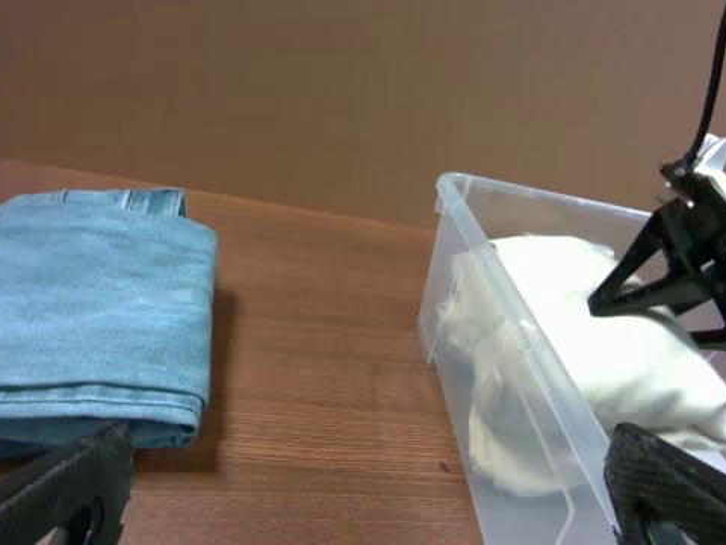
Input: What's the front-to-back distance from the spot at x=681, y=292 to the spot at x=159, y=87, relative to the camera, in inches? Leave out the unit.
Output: 9.8
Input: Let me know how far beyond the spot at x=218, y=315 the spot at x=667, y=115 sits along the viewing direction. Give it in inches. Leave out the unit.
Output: 7.0
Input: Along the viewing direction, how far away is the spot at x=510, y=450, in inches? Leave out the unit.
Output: 9.8
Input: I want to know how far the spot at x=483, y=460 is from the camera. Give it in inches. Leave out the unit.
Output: 10.8
